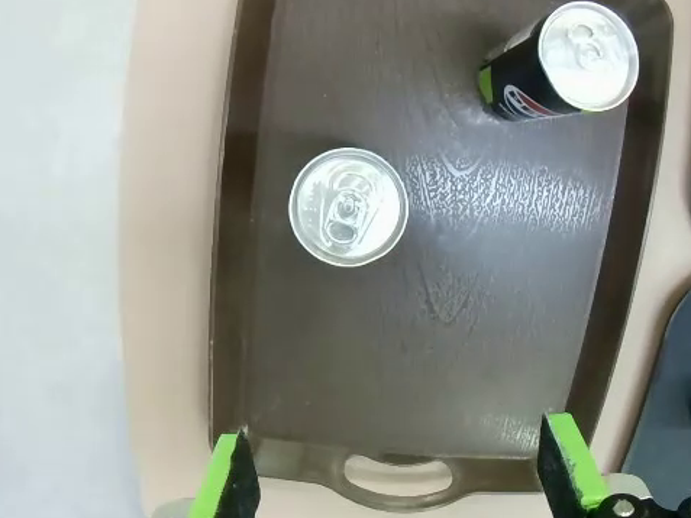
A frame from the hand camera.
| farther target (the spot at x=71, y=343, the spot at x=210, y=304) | spot at x=71, y=343 |
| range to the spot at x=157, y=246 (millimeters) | 360 |
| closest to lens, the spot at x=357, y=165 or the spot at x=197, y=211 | spot at x=357, y=165 |
